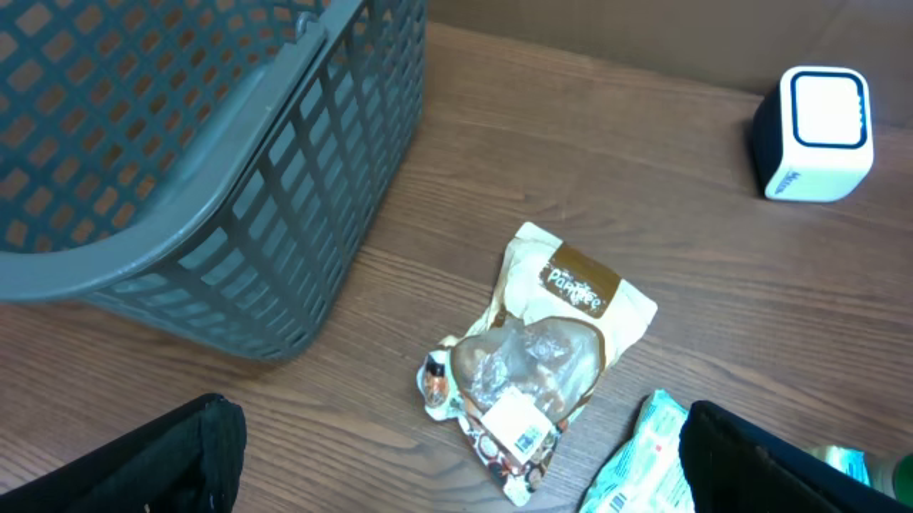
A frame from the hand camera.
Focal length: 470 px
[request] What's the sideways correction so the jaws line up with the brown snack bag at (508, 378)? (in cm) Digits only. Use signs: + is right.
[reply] +4.2
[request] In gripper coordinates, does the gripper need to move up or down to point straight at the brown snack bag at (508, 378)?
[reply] down
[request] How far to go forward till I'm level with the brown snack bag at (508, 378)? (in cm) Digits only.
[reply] 23.3
